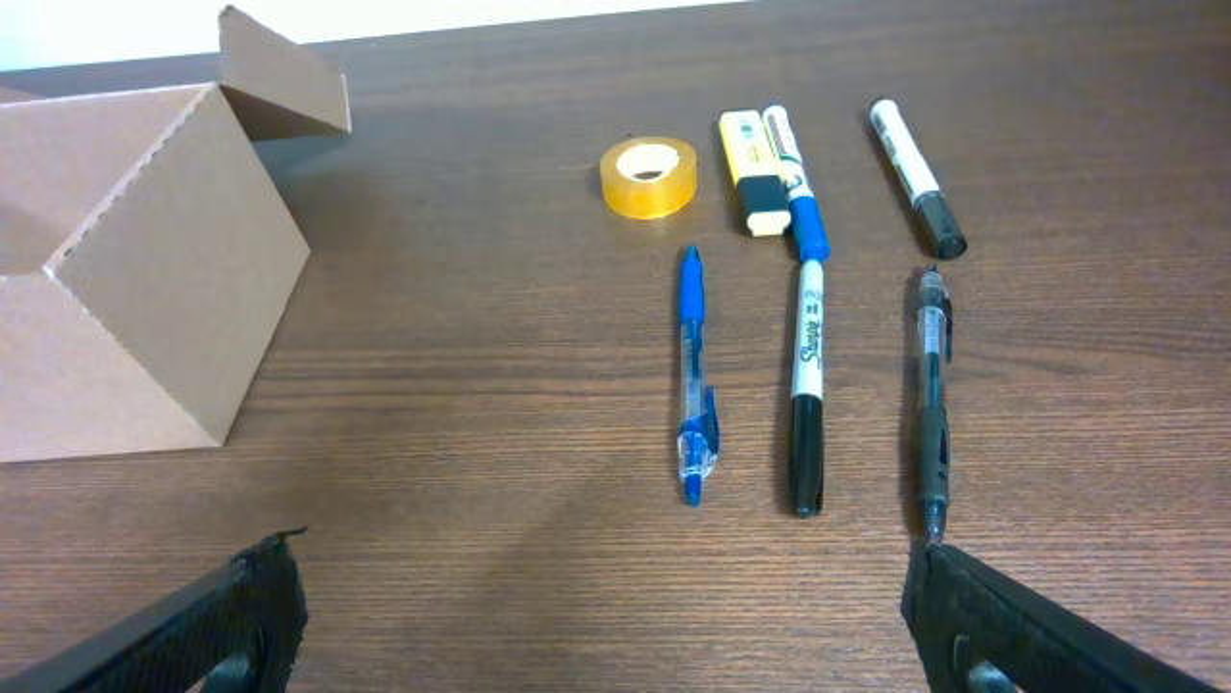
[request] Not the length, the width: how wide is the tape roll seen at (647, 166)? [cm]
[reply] 5.3 cm.
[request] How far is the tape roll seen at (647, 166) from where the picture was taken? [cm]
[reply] 35.6 cm.
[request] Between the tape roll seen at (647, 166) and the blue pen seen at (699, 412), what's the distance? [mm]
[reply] 166 mm.
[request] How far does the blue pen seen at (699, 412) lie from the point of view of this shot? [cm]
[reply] 25.2 cm.
